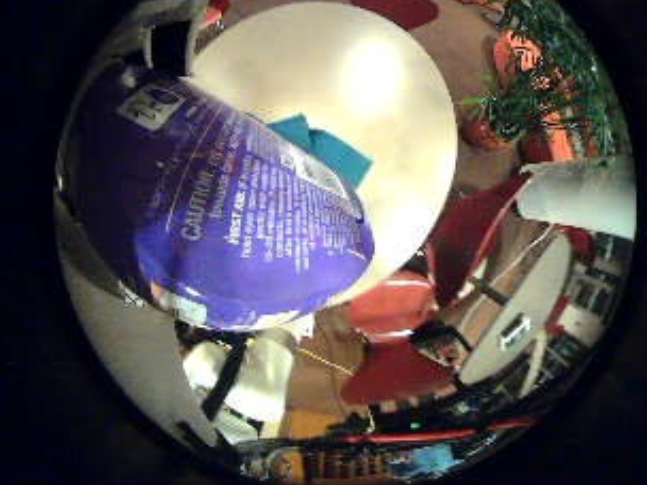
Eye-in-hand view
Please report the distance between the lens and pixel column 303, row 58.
The depth is 8.7 in.
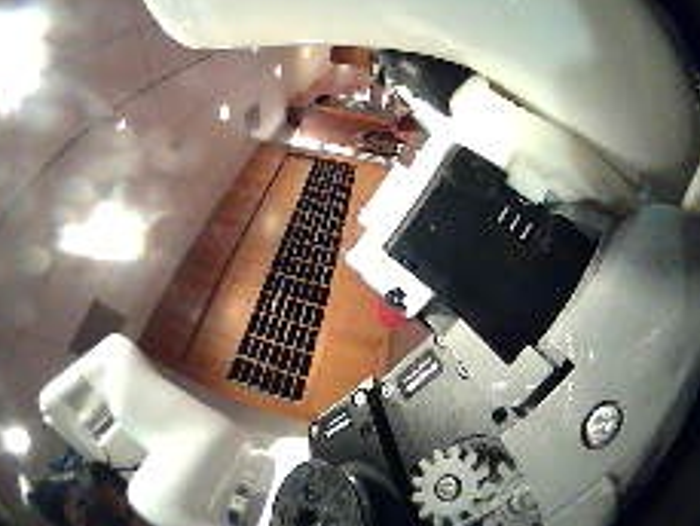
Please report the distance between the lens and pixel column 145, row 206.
The depth is 73.9 in.
